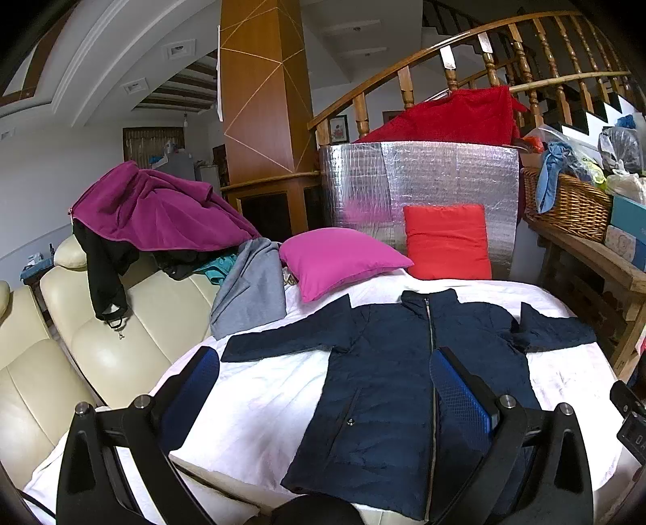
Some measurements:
1. The spot at pixel (514, 263) is how far from the camera?
Approximately 1.026 m
2. Which is nearest the camera out of the spot at pixel (493, 364) and the spot at pixel (285, 250)?
The spot at pixel (493, 364)
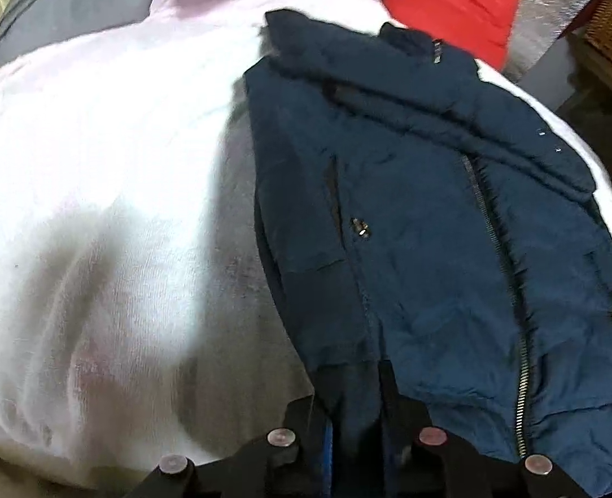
3. The spot at pixel (79, 242) is how far from the camera?
Approximately 0.194 m
4. Which is nearest the camera out of the spot at pixel (328, 263) and the spot at pixel (509, 434)?
The spot at pixel (328, 263)
